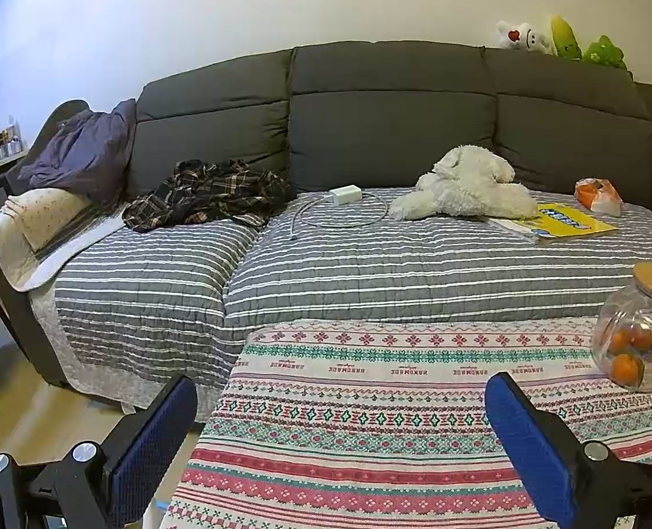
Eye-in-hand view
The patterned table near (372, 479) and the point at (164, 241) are 57.5 cm apart.
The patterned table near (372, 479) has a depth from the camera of 26.6 cm.
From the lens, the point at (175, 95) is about 100.3 cm away.
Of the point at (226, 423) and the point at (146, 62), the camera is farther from the point at (146, 62).
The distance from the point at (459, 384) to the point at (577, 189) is 71.0 cm.
